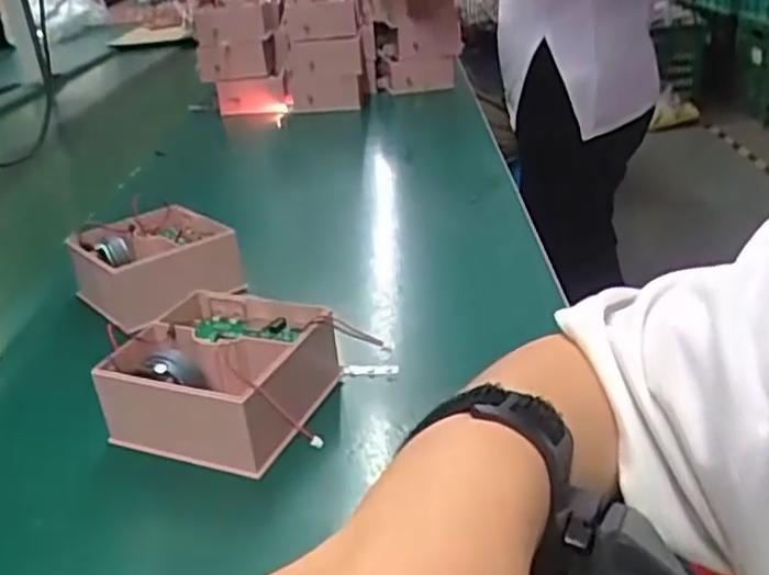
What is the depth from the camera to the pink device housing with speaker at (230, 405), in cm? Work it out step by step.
Edge pixels: (90, 374), (341, 376)
Real size across the view: about 14.7 cm
Size in pixels = sqrt((341 - 90)^2 + (376 - 374)^2) = 251 px
Focal length: about 770 px
Distance = focal length * real size / size in pixels = 770 * 14.7 / 251 = 45.1 cm
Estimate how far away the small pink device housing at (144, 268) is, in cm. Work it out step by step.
Edge pixels: (76, 292), (239, 248)
Real size across the view: about 13.5 cm
Size in pixels = sqrt((239 - 76)^2 + (292 - 248)^2) = 169 px
Distance = focal length * real size / size in pixels = 770 * 13.5 / 169 = 61.5 cm
